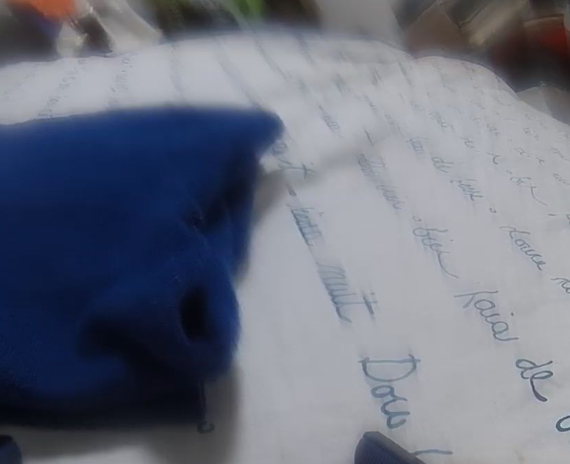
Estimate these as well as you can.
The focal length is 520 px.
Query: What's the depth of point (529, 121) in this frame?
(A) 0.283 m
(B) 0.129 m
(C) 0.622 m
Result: (C)
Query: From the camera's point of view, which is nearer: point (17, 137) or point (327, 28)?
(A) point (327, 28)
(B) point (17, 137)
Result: (B)
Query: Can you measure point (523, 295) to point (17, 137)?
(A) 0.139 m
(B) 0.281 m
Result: (B)
